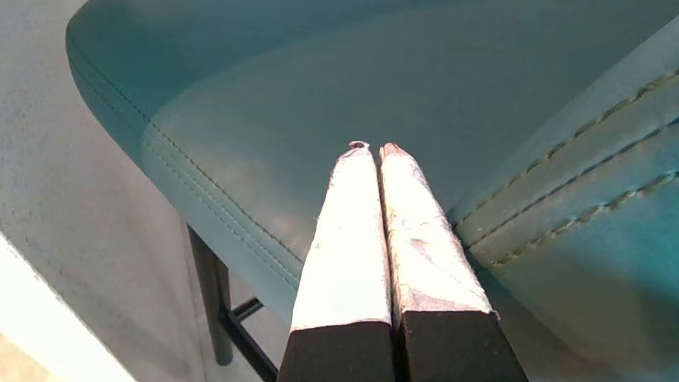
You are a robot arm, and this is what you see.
Let me check the distance from the point at (508,92) to the point at (158,113). Answer in cm. Roughly 16.2 cm.
Kindly provide the distance between the point at (523,0) and the point at (321,171). Answer in cm. Roughly 18.2 cm.
Is it the point at (321,171) or the point at (153,45) that's closer to the camera? The point at (321,171).
The point at (158,113) vs the point at (523,0): is the first one farther from the camera? No.
How far away from the viewer does the point at (87,333) sit? Answer in cm. Roughly 32.5 cm.
